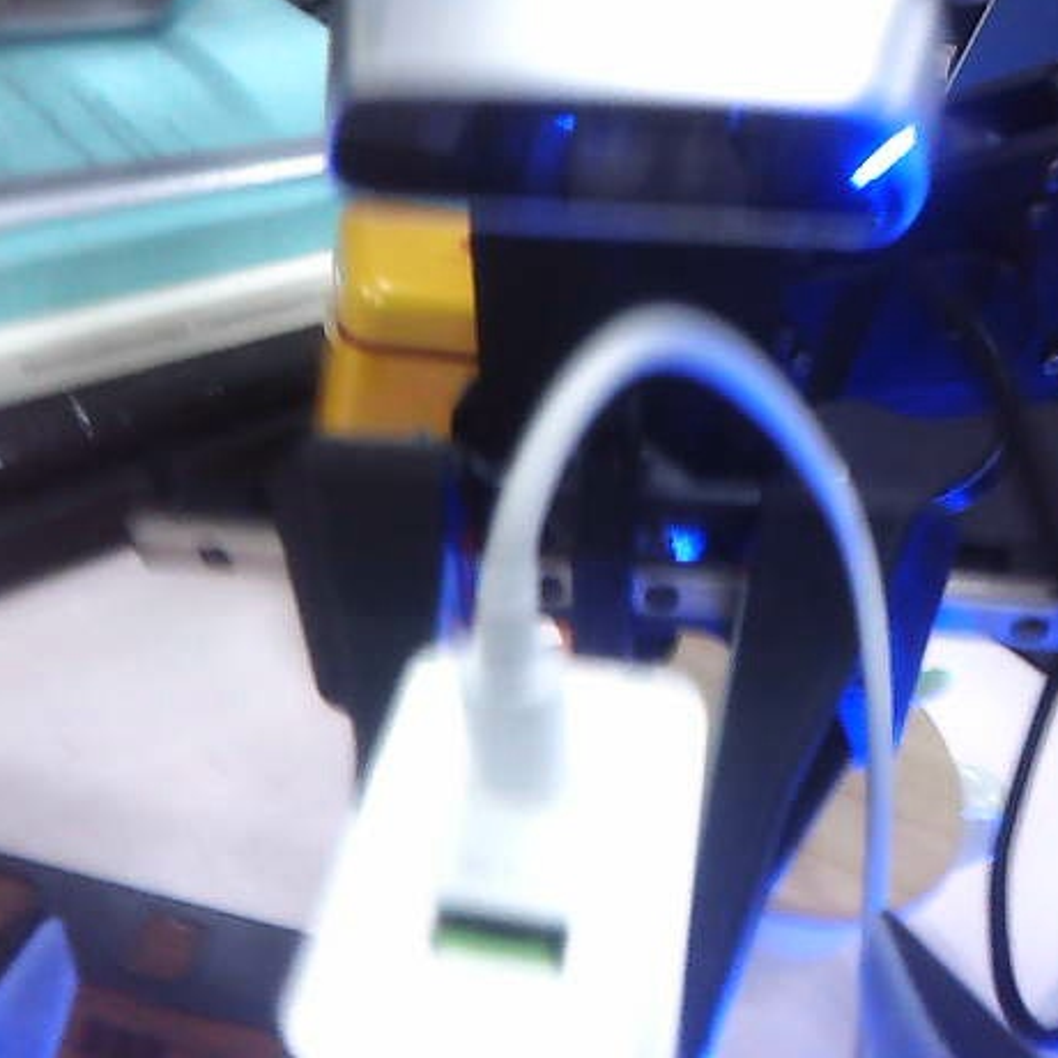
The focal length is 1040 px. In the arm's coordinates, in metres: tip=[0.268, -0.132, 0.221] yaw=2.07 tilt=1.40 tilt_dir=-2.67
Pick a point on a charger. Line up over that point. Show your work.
Charger: pixel (518, 877)
Spot straight below the gripper: (457, 926)
Error right in the picture ≈ 0.005 m
Error up in the picture ≈ 0.002 m
Picture right, in the arm's axes = (cos(yaw), sin(yaw)) = (cos(2.07), sin(2.07)) = (-0.479, 0.878)
Picture up, in the arm's axes = (-sin(yaw), cos(yaw)) = (-0.878, -0.479)
Move = error right · picture right + error up · picture up = 0.005 · (-0.479, 0.878) + 0.002 · (-0.878, -0.479) = (-0.004, 0.003) m
New position = tip + move = (0.268, -0.132) + (-0.004, 0.003) = (0.264, -0.129) m
Length of the move = √((-0.004)² + 0.003²) = 0.005 m
Lined up before the move (within 0.02 m)? 0.005 < 0.02, so yes
